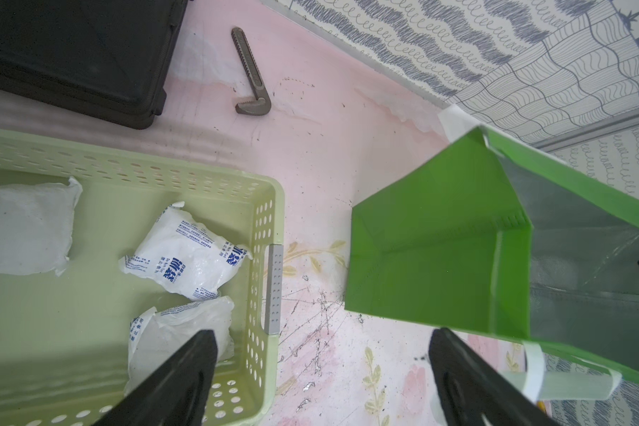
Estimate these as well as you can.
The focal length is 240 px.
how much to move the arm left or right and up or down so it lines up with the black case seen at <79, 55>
You'd go 21.5 centimetres left and 10.6 centimetres up.
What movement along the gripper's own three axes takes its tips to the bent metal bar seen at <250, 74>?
The fingertips need to go 10.4 centimetres left, 9.4 centimetres up and 32.6 centimetres forward.
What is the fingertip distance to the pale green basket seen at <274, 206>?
Around 17.7 centimetres, I'd say.
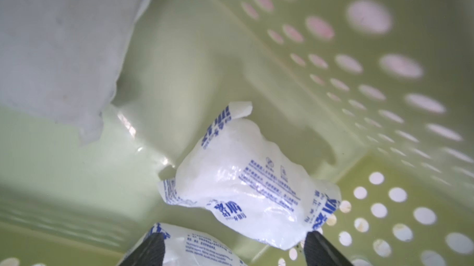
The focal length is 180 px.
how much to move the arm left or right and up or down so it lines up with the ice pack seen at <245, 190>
You'd go 0.5 centimetres right and 2.3 centimetres up.
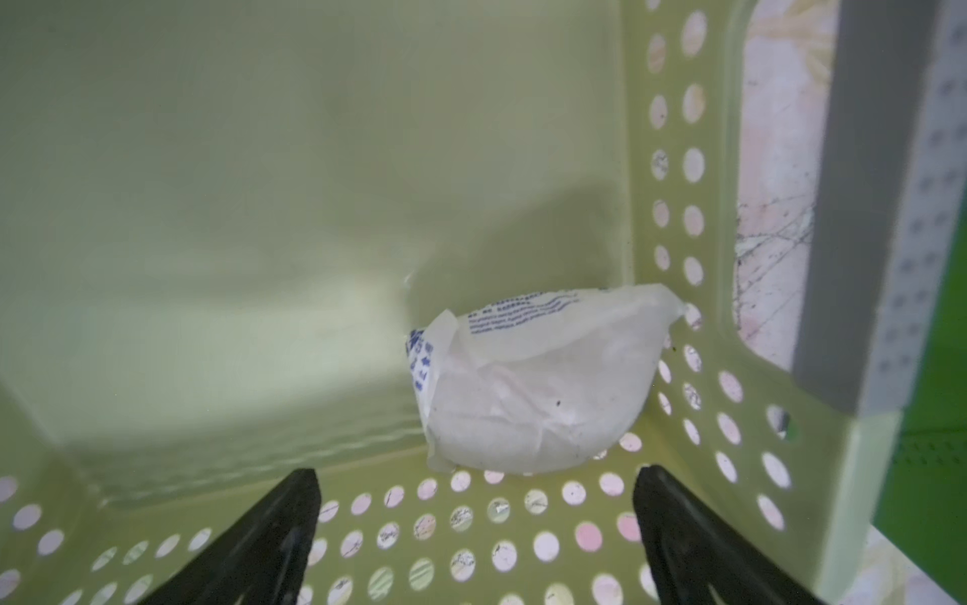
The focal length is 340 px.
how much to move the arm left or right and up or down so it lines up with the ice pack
You'd go 2.2 centimetres right and 0.8 centimetres up.
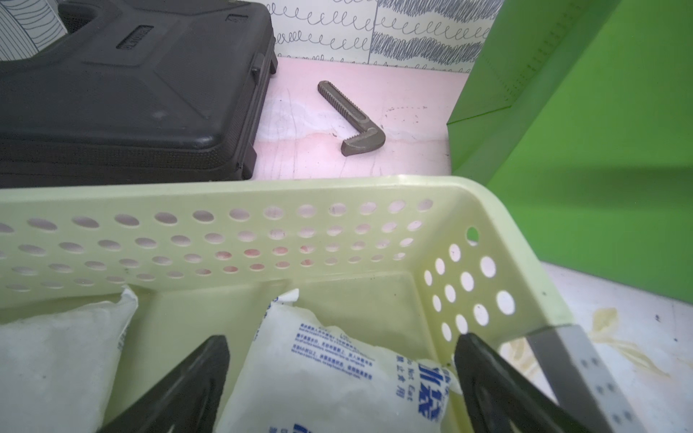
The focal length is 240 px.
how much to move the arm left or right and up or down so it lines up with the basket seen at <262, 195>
You'd go 3.5 centimetres left and 4.6 centimetres up.
